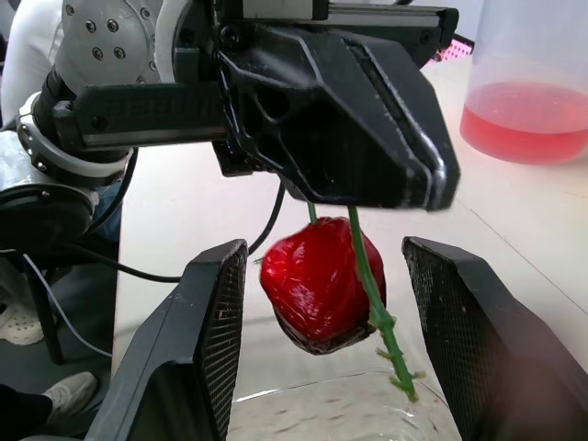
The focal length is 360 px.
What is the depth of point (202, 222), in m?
0.406
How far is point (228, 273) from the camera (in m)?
0.085
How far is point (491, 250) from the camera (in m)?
0.348
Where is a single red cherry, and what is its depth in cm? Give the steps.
Pixel: (321, 284)
Endpoints: (300, 231), (329, 352)
Apparent span = sqrt((329 - 300)**2 + (352 - 231)**2) = 124 px
Physical span ~ 2.9 cm
Depth = focal length * physical span / apparent span = 360 * 2.9 / 124 = 8.4 cm
